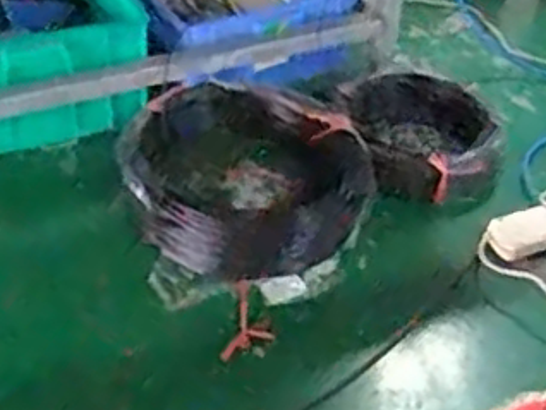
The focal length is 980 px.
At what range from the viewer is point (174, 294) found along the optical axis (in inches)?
61.33

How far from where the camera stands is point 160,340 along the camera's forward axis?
1533mm

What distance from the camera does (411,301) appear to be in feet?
5.062

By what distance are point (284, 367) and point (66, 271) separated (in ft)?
1.294

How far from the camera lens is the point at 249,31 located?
1835 mm

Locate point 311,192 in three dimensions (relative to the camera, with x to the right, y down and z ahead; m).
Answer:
(0.067, -0.021, 1.699)

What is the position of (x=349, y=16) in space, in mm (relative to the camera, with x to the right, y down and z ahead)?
(151, -374, 1920)

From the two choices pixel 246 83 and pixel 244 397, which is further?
pixel 246 83

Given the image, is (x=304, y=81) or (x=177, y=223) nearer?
(x=177, y=223)

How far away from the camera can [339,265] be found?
157.4 centimetres

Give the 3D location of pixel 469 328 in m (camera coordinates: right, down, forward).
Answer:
(0.304, 0.191, 1.505)

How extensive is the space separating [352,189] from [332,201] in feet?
0.139

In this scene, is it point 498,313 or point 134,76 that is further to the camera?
point 134,76

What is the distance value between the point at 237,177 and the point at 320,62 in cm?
29.5

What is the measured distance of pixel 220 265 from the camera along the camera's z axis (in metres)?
1.559

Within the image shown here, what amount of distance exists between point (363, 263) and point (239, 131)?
0.370 m

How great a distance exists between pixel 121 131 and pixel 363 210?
470 mm

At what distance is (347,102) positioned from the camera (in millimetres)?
1755

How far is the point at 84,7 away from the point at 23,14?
0.129m

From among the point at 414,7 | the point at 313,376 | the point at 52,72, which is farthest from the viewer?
the point at 414,7

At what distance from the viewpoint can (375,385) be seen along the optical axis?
1.446m

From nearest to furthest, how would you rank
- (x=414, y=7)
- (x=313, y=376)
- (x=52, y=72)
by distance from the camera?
(x=313, y=376), (x=52, y=72), (x=414, y=7)

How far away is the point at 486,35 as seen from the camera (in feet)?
6.811
